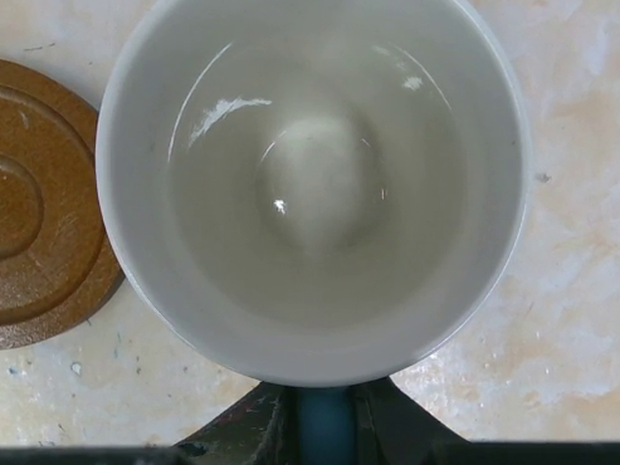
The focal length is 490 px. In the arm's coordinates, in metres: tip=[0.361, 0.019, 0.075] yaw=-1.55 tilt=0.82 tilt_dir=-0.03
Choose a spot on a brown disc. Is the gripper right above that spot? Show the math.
Brown disc: at (30, 267)
Where the gripper would land: (332, 351)
Error right in the image ≈ -0.116 m
Error up in the image ≈ 0.024 m
Image right, in the arm's axes = (cos(yaw), sin(yaw)) = (cos(-1.55), sin(-1.55)) = (0.021, -1.000)
Image up, in the arm's axes = (-sin(yaw), cos(yaw)) = (1.000, 0.021)
Move = error right * image right + error up * image up = -0.116 * (0.021, -1.000) + 0.024 * (1.000, 0.021) = (0.022, 0.117) m
Goal = tip + move = (0.361, 0.019) + (0.022, 0.117) = (0.383, 0.136) m
Length of the move = sqrt(0.022^2 + 0.117^2) = 0.119 m
Lined up (within 0.02 m)? 0.119 >= 0.02, so no
